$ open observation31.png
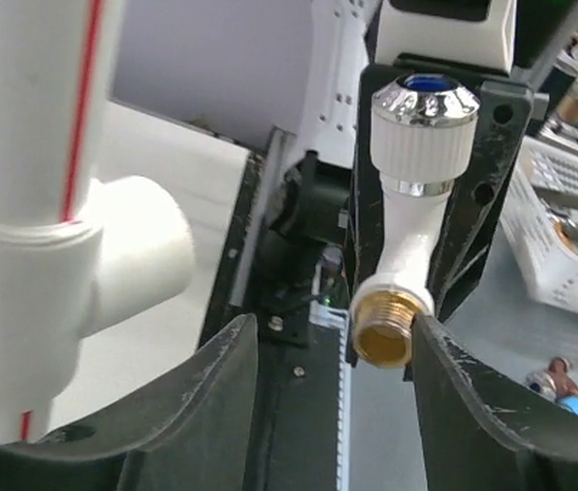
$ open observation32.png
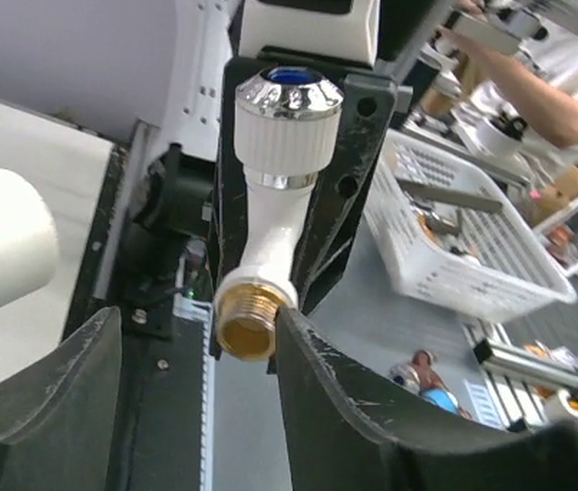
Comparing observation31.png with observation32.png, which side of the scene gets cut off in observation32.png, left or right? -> Left.
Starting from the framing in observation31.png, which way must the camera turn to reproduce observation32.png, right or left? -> Right.
